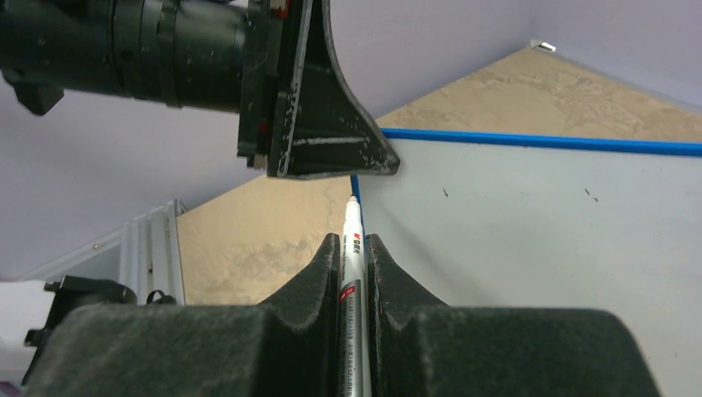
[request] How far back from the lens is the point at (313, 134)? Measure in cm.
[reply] 20.3 cm
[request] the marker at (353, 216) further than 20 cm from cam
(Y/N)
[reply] N
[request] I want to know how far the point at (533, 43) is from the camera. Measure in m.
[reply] 0.705 m
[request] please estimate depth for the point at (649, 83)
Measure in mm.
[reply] 542 mm
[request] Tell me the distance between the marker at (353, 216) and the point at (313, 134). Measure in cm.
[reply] 6.0 cm
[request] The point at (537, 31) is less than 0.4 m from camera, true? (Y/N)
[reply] N
